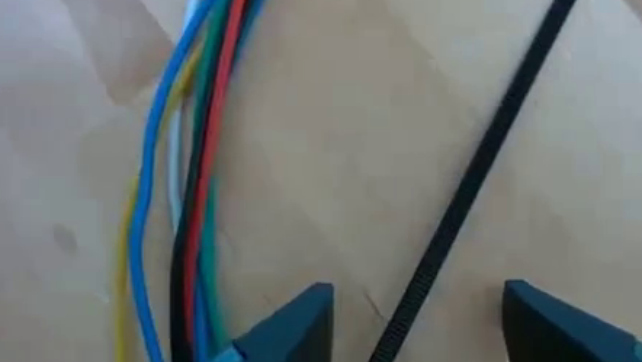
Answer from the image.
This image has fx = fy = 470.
Which way, up or down in the wrist camera picture, should the jaws move so they point straight at the black strip located at (382, 358)? Tell me briefly. Move down in the image.
How far back from the lens is the black strip located at (382, 358)? Answer in cm. Roughly is fine. Tell me briefly. Roughly 11 cm from the viewpoint.
